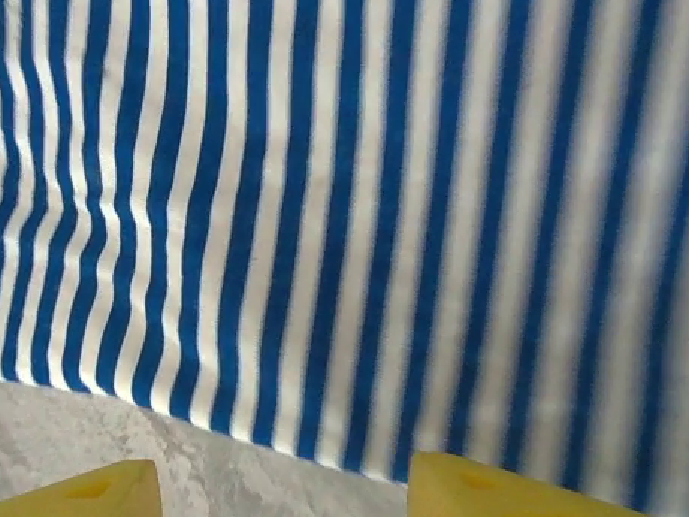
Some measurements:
<question>tcp to the striped cloth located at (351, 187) along the approach axis, how far</question>
<answer>roughly 41 millimeters</answer>
<question>How far sideways must you move the gripper to be aligned with the striped cloth?</question>
<answer>13 millimeters right</answer>
<question>What vertical offset, in the gripper frame, lies between the striped cloth and the gripper's approach axis?</question>
<answer>37 millimeters up</answer>
